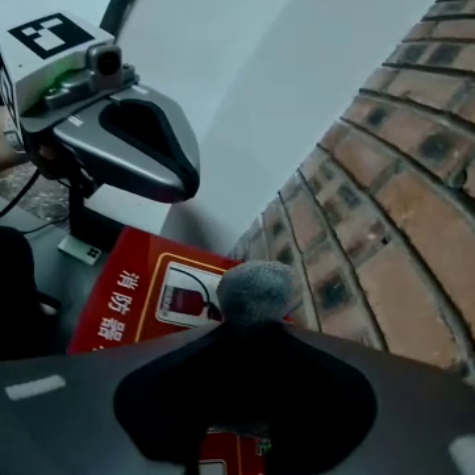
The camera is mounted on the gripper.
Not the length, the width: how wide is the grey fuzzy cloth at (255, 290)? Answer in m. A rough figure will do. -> About 0.04m
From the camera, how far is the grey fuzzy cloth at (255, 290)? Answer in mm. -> About 100mm
